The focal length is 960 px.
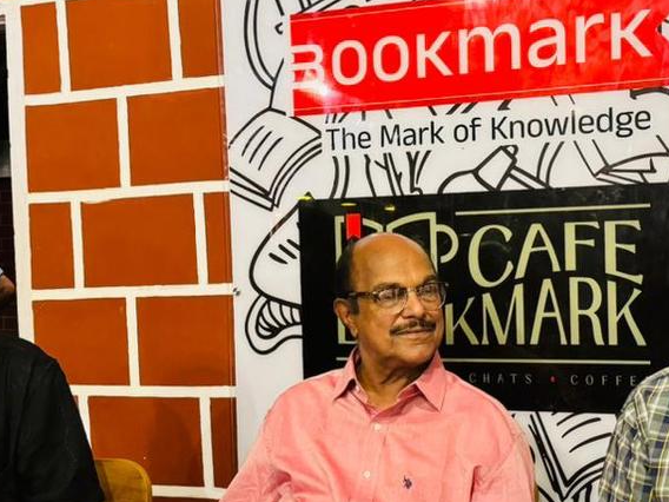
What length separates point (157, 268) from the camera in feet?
8.47

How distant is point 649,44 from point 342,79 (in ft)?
2.37

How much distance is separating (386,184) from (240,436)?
0.74 m

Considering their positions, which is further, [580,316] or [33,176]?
[33,176]

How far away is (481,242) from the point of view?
7.26ft

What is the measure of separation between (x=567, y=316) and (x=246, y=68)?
100 centimetres

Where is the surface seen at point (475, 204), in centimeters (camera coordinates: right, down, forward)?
(33, -11, 222)

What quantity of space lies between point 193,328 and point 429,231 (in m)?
0.70

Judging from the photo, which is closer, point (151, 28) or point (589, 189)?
point (589, 189)

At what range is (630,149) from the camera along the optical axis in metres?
2.07

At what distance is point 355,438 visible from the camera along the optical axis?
79.1 inches

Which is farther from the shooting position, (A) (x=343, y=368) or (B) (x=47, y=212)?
(B) (x=47, y=212)

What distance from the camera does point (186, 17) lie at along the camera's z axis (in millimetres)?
2516

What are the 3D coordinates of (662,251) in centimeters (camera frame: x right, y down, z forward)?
(71, 0, 204)

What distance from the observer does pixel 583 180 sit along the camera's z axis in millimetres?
2115

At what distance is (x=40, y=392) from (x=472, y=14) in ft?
4.10

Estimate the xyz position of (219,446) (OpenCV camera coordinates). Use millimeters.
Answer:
(-295, 507, 2520)

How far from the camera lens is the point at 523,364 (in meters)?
2.18

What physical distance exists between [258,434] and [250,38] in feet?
3.20

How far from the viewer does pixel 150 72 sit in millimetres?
2569

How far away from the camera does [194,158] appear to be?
252 cm
